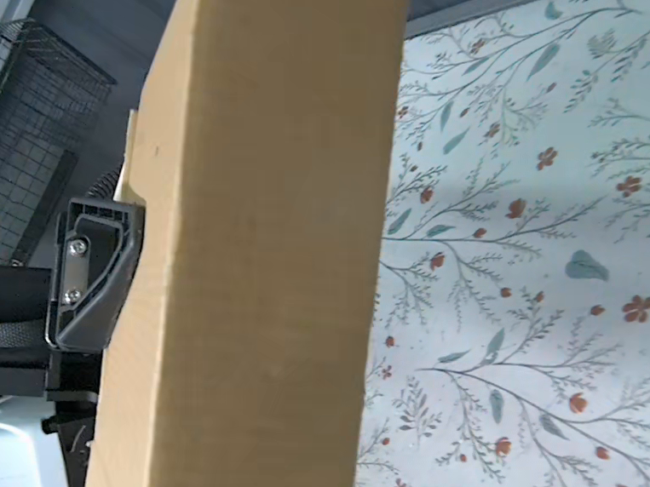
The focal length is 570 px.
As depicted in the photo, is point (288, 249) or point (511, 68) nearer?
point (288, 249)

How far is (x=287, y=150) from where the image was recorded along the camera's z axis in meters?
0.14

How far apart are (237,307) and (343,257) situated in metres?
0.03

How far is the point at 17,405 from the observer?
0.33 metres

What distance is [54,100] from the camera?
0.65 meters

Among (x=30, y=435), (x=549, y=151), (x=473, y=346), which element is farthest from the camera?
(x=549, y=151)

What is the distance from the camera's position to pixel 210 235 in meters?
0.13

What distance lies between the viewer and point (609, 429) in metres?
0.32

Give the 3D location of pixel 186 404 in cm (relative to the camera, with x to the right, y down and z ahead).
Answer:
(-3.1, 3.4, 12.4)

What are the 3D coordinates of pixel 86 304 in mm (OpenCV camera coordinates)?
(-104, 25, 240)

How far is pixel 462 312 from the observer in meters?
0.44

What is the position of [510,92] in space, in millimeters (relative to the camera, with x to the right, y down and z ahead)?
(153, -114, 508)

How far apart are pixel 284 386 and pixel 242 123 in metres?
0.06

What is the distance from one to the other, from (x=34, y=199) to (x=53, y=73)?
13.1 cm

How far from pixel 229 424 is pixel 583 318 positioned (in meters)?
0.29

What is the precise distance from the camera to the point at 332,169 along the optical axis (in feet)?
0.46

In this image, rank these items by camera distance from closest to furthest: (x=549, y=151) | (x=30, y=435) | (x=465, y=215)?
(x=30, y=435) < (x=549, y=151) < (x=465, y=215)

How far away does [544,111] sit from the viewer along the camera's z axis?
468 mm

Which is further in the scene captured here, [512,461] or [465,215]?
[465,215]

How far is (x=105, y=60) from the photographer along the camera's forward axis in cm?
69.4

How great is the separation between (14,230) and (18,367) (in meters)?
0.37

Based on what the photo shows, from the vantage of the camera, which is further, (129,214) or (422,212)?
(422,212)

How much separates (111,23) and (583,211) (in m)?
0.56
